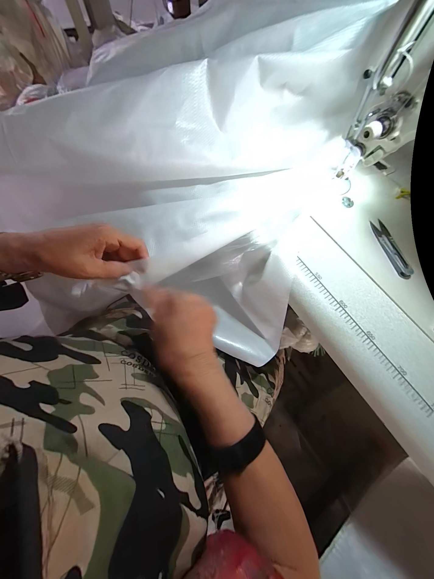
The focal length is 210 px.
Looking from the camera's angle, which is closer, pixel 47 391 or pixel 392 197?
pixel 47 391

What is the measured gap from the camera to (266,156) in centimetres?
32.0

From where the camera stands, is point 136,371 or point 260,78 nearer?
point 136,371

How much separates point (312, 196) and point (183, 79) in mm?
237

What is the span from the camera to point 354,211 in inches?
13.29

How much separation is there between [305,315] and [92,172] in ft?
1.231

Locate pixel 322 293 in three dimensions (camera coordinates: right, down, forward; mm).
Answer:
(146, 6, 286)

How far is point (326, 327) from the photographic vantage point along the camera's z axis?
27.9 centimetres

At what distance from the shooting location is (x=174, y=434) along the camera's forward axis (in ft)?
0.666

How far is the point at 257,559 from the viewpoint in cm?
16.6

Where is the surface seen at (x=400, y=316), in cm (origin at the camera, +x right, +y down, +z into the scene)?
(24.6, 3.6, 27.6)

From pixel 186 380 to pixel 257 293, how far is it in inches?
7.37

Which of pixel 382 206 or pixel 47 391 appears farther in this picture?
pixel 382 206

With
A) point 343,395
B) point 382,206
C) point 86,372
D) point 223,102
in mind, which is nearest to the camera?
point 86,372

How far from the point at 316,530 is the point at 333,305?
787 mm

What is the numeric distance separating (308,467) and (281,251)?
87.8 centimetres

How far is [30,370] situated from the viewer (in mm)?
179

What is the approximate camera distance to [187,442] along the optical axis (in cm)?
21.2

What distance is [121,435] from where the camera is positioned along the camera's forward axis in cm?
17.0

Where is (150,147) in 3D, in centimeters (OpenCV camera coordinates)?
(-9.1, -19.5, 28.4)

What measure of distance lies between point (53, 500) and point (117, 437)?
0.081 m

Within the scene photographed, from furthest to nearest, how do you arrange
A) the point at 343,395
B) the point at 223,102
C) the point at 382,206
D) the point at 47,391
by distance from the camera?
1. the point at 343,395
2. the point at 382,206
3. the point at 223,102
4. the point at 47,391

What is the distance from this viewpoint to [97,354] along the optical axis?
0.769 feet
